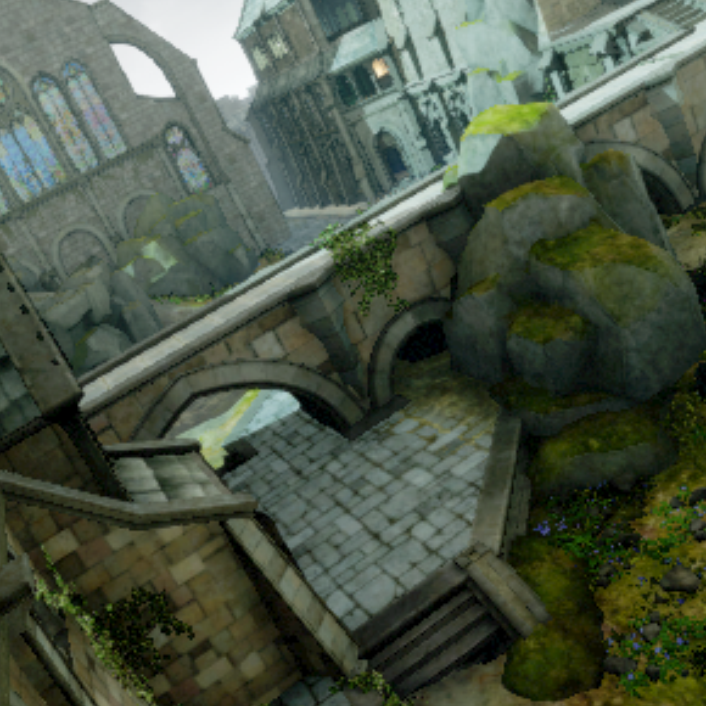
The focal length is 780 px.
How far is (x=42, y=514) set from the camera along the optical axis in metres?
12.9

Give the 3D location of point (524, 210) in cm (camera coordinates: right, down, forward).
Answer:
(450, -385, 2145)

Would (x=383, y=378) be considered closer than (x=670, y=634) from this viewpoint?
No

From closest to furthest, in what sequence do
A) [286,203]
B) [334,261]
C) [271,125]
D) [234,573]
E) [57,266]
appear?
[234,573]
[334,261]
[57,266]
[271,125]
[286,203]

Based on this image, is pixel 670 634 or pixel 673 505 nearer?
pixel 670 634

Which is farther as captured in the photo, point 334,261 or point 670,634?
point 334,261

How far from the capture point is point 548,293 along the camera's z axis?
2124cm

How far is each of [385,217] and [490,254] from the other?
5.56m

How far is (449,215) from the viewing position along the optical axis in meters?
24.5

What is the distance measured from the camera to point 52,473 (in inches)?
545

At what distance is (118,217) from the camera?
5184 centimetres

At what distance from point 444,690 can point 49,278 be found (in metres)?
41.7

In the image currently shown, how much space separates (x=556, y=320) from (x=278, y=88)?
4398 centimetres

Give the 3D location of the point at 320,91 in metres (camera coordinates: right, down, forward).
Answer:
(-2.43, -17.84, 52.57)

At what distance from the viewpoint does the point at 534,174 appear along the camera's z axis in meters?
23.1

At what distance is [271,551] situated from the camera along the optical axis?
1497 centimetres

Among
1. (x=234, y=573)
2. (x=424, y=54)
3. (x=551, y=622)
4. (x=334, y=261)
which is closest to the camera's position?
(x=234, y=573)

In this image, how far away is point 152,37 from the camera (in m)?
51.2

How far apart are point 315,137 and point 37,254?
21315mm

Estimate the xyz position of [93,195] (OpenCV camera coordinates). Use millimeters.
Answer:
(-17619, -10629, 50743)

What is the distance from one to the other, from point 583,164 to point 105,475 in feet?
55.0

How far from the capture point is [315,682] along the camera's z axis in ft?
50.4

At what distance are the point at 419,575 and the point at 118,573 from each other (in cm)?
664
